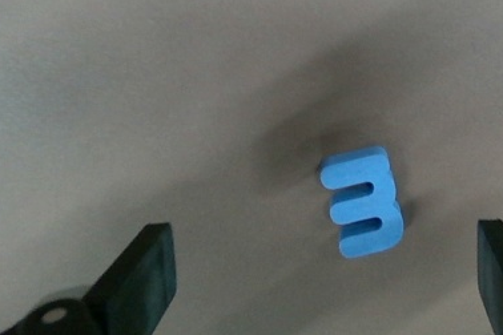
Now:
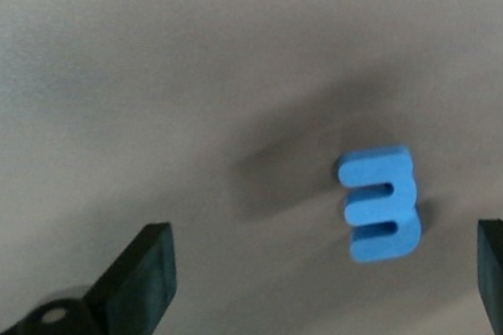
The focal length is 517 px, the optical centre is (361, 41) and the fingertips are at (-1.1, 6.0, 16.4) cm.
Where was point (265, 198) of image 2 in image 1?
[258, 203]
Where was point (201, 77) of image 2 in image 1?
[191, 90]
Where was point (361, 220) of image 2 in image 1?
[346, 218]
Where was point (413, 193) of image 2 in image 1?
[392, 190]
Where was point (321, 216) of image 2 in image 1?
[311, 216]
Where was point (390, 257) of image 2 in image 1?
[377, 251]
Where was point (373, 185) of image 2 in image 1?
[354, 186]
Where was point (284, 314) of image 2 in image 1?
[285, 311]
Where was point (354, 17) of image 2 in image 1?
[322, 30]
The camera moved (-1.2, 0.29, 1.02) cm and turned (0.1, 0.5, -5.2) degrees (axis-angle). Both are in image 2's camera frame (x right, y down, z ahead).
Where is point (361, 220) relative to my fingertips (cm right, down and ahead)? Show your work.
Match in image 1: (346, 218)
Lens distortion: small
Without the rotation = (346, 218) rotated by (-0.1, -0.5, 5.2) degrees = (325, 217)
Shift in x = 325 - 361 = -36 px
Pixels from centre = 325 - 361 = -36 px
Depth = (focal length · move right - pixels from centre · move ahead) / shift = (517 · (-1.2) - (-36) · 1.02) / (-36) = (-620.4 - (-36.72)) / (-36) = -583.68 / (-36) = 16.2 cm
Right of the camera = (x - centre x) · depth / focal length = (361 - 361) · 16.2 / 517 = 0.0 cm
Down from the camera = (y - centre y) · depth / focal length = (220 - 41) · 16.2 / 517 = 5.6 cm
From the fingertips = (right, down, depth) - fingertips = (0.0, 5.6, 16.2) - (-1.1, 6.0, 16.4) = (1.1, -0.4, -0.2) cm
Between the fingers? yes
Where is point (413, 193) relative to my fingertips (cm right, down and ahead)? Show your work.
Match in image 1: (392, 190)
Lens distortion: small
Without the rotation = (392, 190) rotated by (-0.1, -0.5, 5.2) degrees = (374, 193)
Shift in x = 374 - 413 = -39 px
Pixels from centre = 374 - 361 = 13 px
Depth = (focal length · move right - pixels from centre · move ahead) / shift = (517 · (-1.2) - 13 · 1.02) / (-39) = (-620.4 - 13.26) / (-39) = -633.66 / (-39) = 16.2 cm
Right of the camera = (x - centre x) · depth / focal length = (413 - 361) · 16.2 / 517 = 1.6 cm
Down from the camera = (y - centre y) · depth / focal length = (193 - 41) · 16.2 / 517 = 4.8 cm
From the fingertips = (right, down, depth) - fingertips = (1.6, 4.8, 16.2) - (-1.1, 6.0, 16.4) = (2.7, -1.2, -0.2) cm
Between the fingers? maybe
